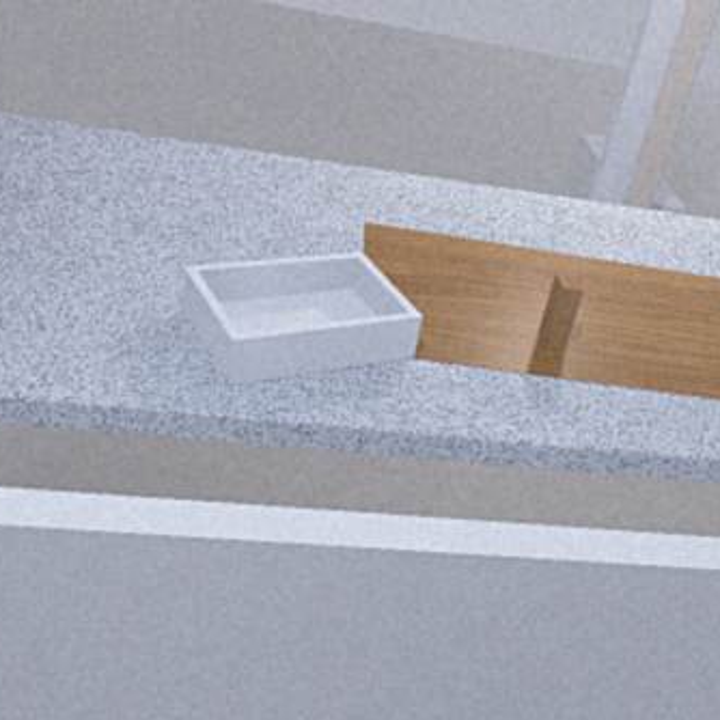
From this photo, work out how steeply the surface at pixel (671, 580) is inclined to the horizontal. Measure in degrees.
90 degrees
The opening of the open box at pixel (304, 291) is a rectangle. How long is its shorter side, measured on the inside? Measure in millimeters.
111 mm
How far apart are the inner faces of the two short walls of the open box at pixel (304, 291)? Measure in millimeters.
166 mm
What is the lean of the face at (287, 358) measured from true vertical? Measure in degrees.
0 degrees
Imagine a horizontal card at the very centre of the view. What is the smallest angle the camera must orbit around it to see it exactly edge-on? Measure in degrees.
33 degrees
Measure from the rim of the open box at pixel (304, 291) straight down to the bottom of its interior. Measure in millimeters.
37 mm
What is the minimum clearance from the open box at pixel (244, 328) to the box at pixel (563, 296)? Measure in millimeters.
148 mm
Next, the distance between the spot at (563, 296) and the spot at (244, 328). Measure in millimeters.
313 mm
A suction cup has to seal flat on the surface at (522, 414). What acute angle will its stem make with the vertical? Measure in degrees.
0 degrees
